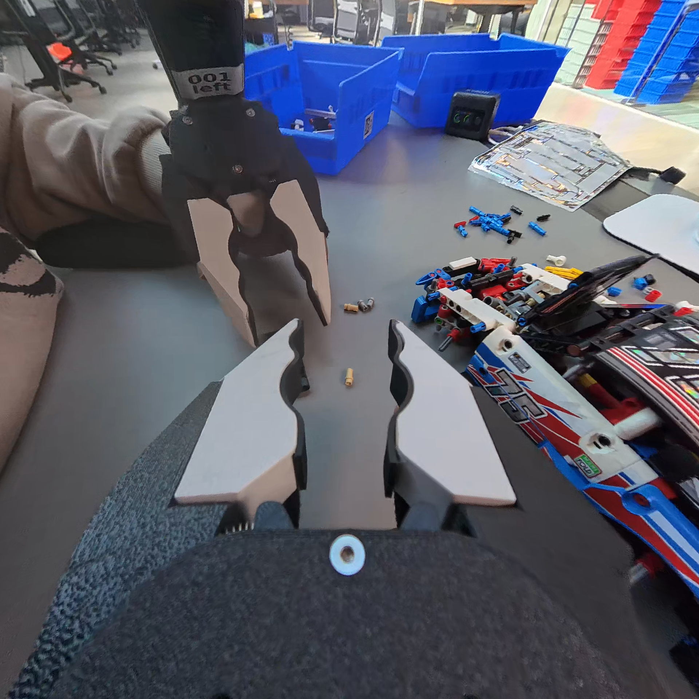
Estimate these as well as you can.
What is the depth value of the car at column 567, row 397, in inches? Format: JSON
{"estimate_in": 5.9}
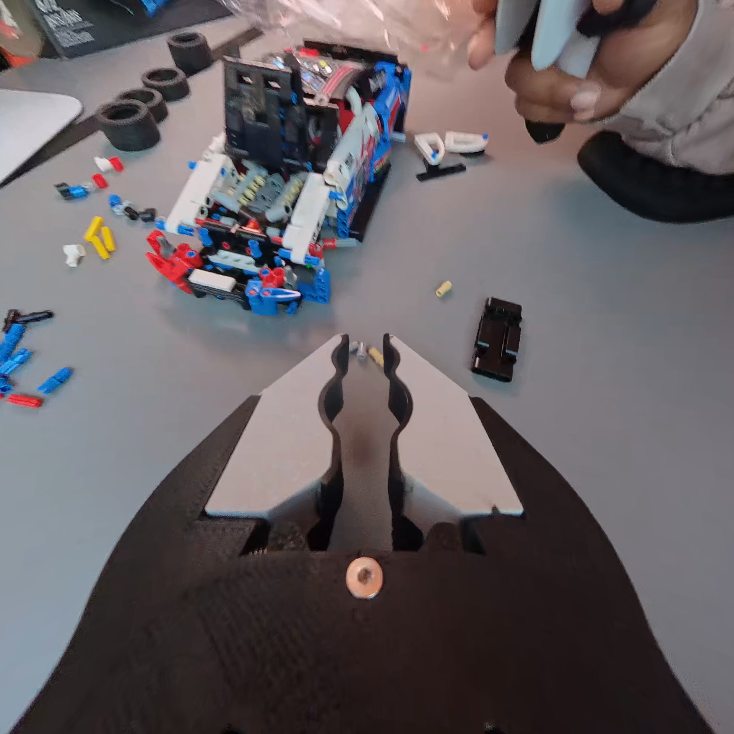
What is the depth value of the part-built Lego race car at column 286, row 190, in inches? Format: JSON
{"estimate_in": 7.9}
